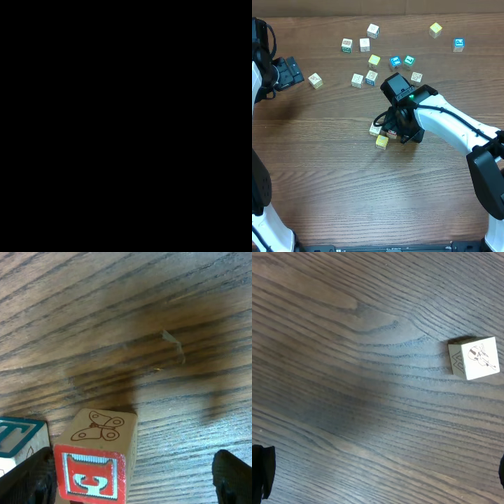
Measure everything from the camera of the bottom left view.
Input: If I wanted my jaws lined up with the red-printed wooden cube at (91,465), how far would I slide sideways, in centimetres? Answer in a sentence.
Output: Centering the tool tip on the red-printed wooden cube at (91,465) calls for a sideways translation of 1.8 cm to the left.
